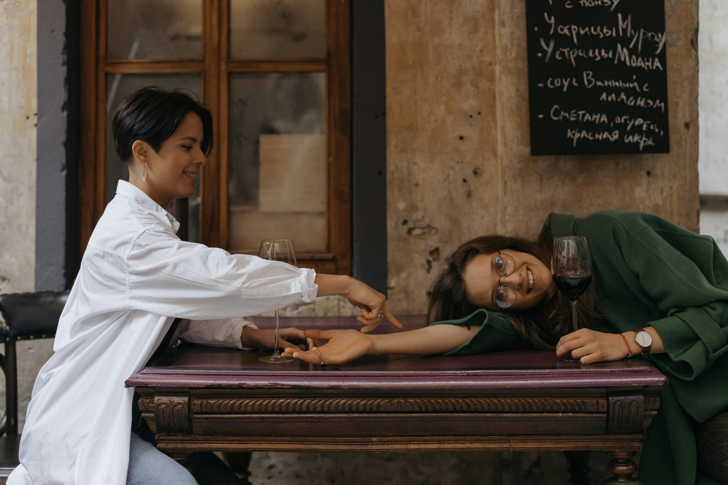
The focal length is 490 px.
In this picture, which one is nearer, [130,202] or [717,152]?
[130,202]

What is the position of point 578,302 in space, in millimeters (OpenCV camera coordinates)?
(690, 192, 1585)

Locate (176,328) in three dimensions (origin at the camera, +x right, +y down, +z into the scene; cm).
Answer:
(-60, 28, 158)

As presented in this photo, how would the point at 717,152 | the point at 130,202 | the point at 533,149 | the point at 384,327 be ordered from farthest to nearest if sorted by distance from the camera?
the point at 717,152, the point at 533,149, the point at 384,327, the point at 130,202

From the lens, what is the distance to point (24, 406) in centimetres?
236

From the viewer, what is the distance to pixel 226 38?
2.47 meters

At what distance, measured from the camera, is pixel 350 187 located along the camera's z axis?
98.0 inches

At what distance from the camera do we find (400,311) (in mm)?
2412

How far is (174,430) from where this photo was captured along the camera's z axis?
3.89 ft

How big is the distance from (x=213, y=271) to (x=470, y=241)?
853 mm

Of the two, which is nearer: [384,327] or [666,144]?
[384,327]

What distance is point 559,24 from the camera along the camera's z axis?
231 centimetres

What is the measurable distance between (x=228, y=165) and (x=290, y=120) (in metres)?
0.39

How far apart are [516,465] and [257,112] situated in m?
2.13

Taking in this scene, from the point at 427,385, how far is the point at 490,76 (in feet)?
5.81

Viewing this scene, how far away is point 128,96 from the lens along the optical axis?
1498 millimetres

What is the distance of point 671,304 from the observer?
1.41 meters

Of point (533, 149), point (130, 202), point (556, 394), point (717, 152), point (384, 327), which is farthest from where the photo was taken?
point (717, 152)

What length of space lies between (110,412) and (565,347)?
1.18 m

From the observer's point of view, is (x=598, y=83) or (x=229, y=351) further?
(x=598, y=83)

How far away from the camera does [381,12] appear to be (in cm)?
239

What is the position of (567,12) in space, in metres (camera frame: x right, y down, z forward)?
(0.95, -1.08, 2.31)

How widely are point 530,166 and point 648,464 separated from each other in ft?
4.44
